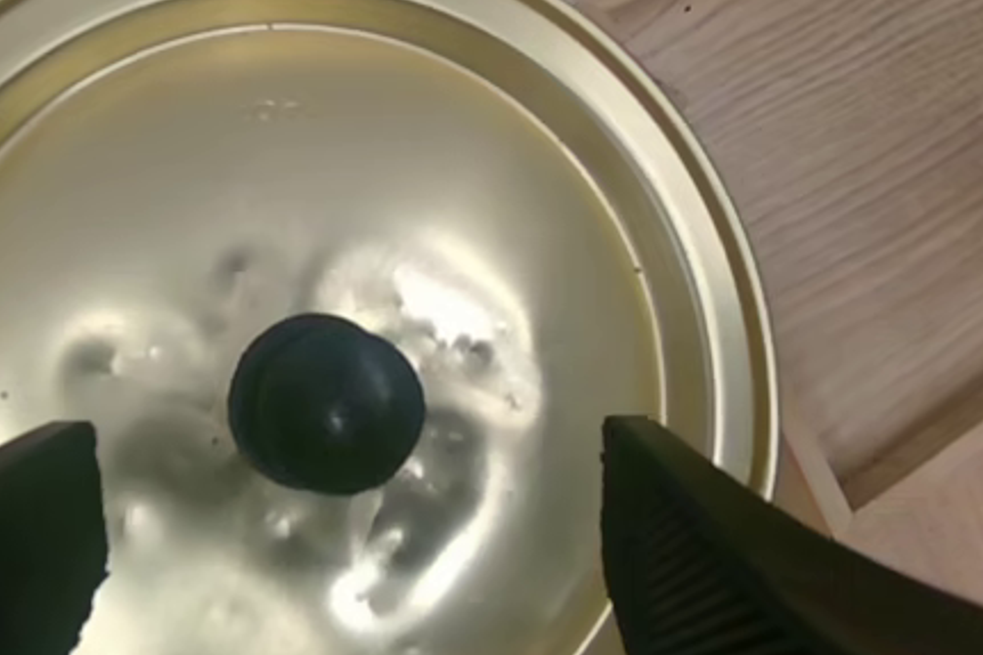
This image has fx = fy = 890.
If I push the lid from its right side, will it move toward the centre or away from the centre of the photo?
away from the centre
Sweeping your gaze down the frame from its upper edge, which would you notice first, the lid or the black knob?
the lid
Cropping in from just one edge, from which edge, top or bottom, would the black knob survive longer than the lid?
top
